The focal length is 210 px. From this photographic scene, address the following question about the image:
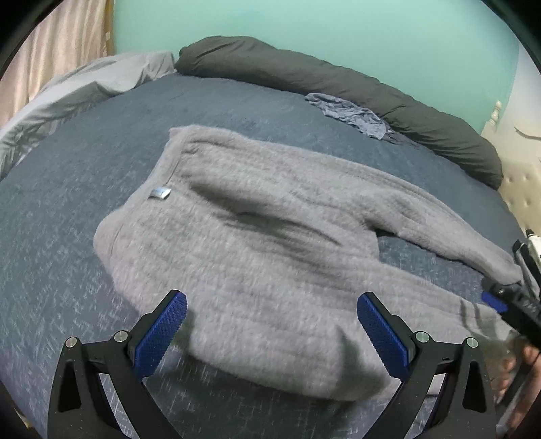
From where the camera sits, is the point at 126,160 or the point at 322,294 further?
the point at 126,160

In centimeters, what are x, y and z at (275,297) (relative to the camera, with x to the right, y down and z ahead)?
(0.3, 5.0, 14.5)

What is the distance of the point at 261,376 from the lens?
0.12 metres

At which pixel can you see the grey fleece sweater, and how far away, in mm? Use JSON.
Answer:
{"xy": [257, 236], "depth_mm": 202}

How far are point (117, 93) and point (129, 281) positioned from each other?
0.87 metres

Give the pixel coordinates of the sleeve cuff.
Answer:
(500, 270)

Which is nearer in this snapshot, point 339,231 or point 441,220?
point 339,231

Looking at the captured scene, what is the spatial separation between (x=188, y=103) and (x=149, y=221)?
1.648ft

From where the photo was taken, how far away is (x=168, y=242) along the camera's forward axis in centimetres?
14.6

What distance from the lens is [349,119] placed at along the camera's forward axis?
0.59 metres

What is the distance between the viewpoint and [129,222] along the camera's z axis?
13.6 centimetres

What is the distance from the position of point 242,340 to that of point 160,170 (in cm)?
19.5

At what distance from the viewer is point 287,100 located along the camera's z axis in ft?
2.03

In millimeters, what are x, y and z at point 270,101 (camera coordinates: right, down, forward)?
(-2, -403, 574)

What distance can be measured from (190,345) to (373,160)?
49.9 centimetres

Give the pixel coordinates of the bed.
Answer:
[68,216]

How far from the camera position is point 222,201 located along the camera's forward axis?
0.665 feet

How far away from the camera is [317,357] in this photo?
0.13 metres

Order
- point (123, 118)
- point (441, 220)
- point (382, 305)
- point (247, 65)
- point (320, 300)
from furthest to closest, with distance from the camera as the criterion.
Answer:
point (247, 65) > point (123, 118) > point (441, 220) > point (320, 300) > point (382, 305)

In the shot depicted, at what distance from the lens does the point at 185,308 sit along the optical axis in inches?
4.23
